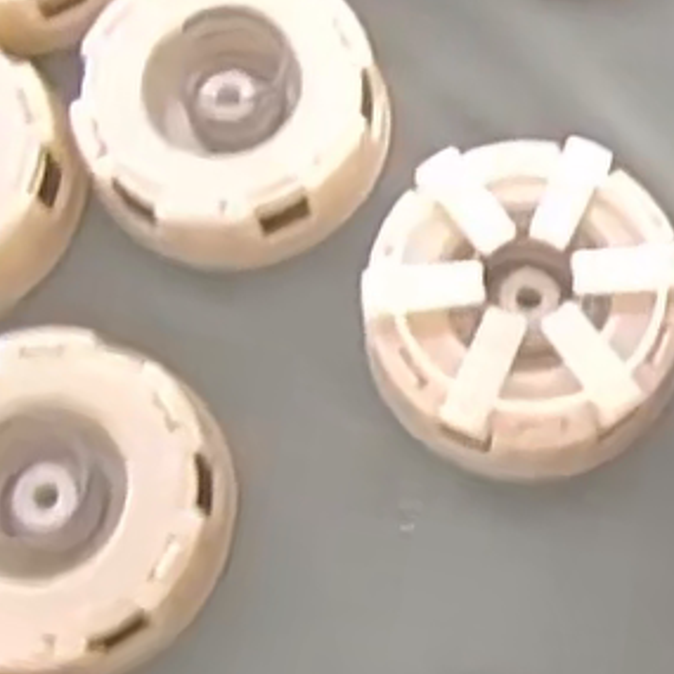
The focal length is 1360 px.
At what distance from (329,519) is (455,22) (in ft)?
0.370

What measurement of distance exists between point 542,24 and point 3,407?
139mm

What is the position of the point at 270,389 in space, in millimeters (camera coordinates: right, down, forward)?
(-13, 10, 271)

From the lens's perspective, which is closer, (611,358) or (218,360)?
(611,358)

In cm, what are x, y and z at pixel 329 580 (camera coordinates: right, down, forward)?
(-0.1, 4.6, 26.4)

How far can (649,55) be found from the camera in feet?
0.951

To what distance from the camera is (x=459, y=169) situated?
262 mm

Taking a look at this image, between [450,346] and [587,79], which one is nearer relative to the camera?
[450,346]

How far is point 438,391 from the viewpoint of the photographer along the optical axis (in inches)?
9.82

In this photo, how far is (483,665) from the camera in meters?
0.255

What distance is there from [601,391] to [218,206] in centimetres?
8.3

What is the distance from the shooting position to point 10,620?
0.248 metres

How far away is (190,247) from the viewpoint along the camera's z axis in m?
0.279

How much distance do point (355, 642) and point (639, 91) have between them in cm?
12.9

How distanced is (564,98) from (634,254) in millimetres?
52

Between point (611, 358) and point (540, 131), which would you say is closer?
point (611, 358)

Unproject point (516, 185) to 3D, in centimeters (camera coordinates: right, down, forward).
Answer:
(3.5, -3.0, 26.4)

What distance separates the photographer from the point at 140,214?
27.6 cm

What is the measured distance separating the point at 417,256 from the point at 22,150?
8.2 centimetres

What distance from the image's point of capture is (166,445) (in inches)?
9.98

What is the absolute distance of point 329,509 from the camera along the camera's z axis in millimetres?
265
